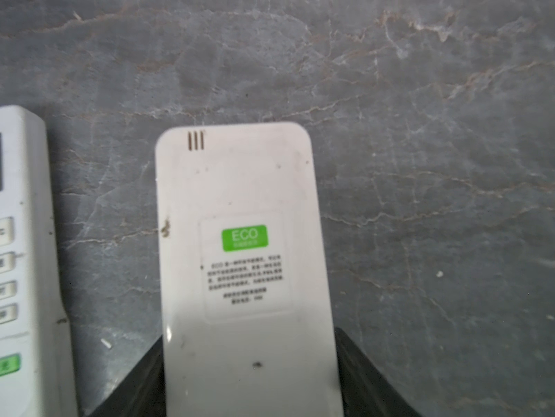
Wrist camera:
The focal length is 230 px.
1. distance from fingertips to the face-down remote at <244, 253>? Tell me briefly.
From the end effector fingertips to the face-down remote at <244, 253> it is 41 mm.
